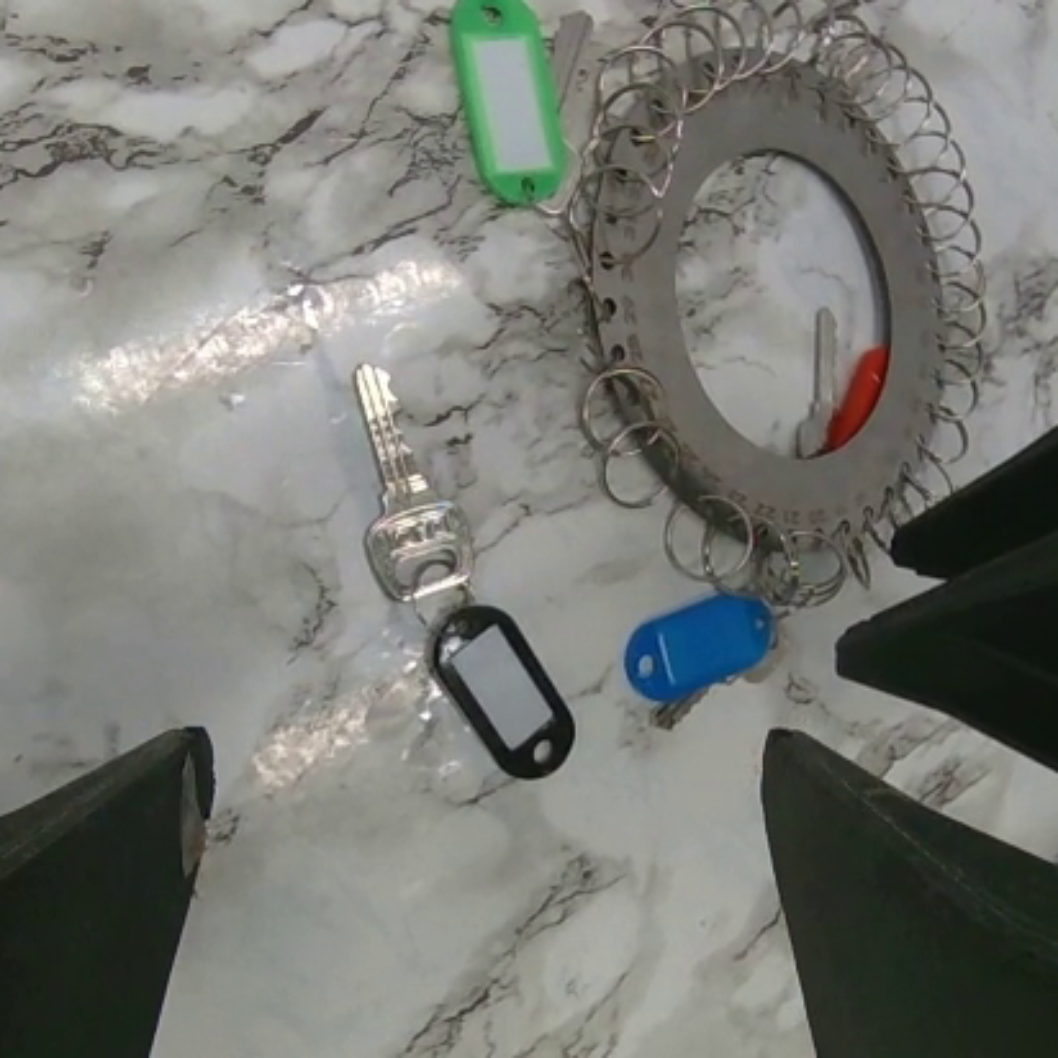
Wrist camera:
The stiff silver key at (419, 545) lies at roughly 231 mm from the camera.
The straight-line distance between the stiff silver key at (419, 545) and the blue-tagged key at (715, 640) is 90 mm.
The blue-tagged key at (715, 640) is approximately 23 mm in width.
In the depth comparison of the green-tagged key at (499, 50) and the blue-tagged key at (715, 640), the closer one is the green-tagged key.
